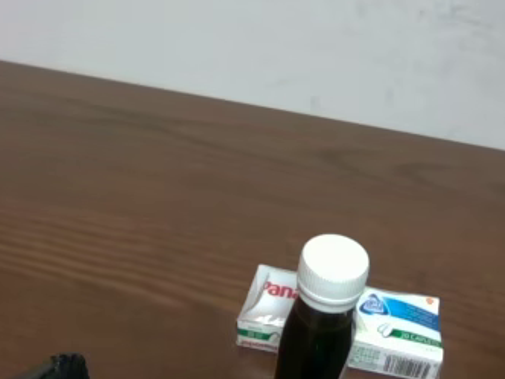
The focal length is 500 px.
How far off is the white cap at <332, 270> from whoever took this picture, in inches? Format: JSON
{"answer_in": 8.1}

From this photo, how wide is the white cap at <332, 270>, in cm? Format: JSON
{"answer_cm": 2.9}

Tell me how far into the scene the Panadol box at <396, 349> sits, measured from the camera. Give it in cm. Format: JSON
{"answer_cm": 28.0}

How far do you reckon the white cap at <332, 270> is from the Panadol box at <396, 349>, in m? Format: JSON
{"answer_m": 0.101}

